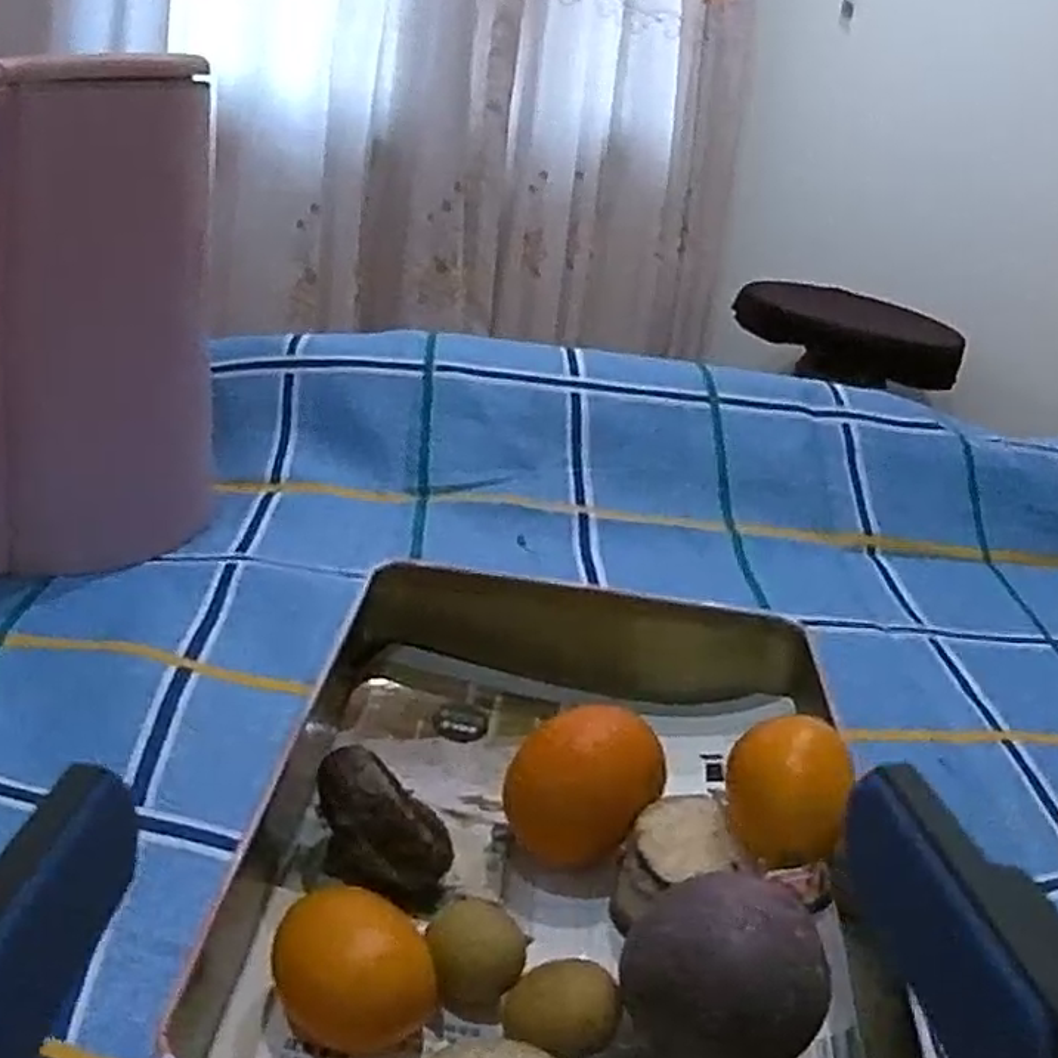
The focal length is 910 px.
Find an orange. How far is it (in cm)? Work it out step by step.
Location: (590, 767)
Endpoints: (525, 850), (635, 713)
Apparent size = √((635 − 525)² + (850 − 713)²) = 176 px
Actual size ≈ 4.7 cm
Distance = focal length × actual size ÷ apparent size = 910 × 4.7 ÷ 176 = 24.3 cm
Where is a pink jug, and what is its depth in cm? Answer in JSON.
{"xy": [65, 454], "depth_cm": 33.6}
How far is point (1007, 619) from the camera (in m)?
0.396
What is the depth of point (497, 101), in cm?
147.5
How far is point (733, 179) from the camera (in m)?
2.448
